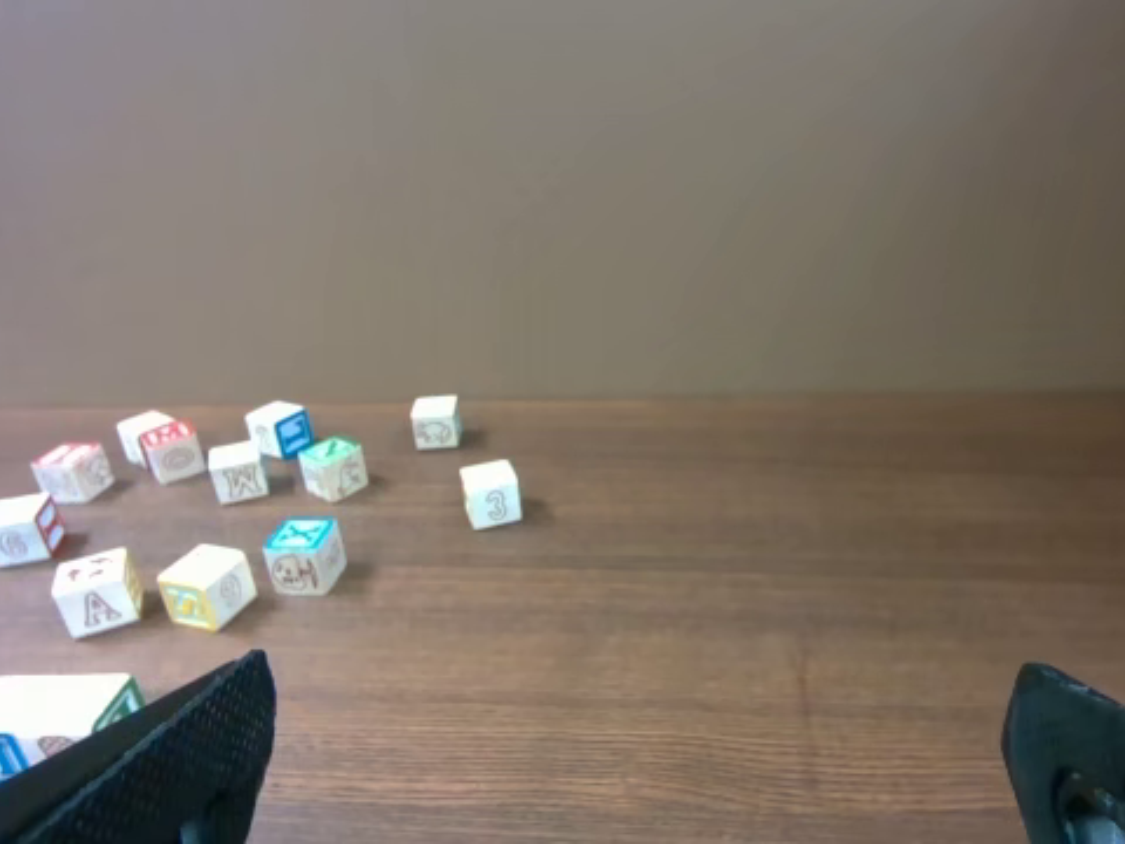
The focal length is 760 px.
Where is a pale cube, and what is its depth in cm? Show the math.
Location: (19, 526)
Edge pixels: (12, 497), (25, 564)
Size in the image = √((25 - 12)² + (564 - 497)²) = 68 px
Physical size ≈ 4.0 cm
Depth = focal length × physical size / size in the image = 760 × 4.0 / 68 = 44.7 cm
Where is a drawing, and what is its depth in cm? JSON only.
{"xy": [97, 610], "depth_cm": 37.7}
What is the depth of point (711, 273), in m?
0.59
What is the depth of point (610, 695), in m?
0.33
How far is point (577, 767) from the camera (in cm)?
30.0
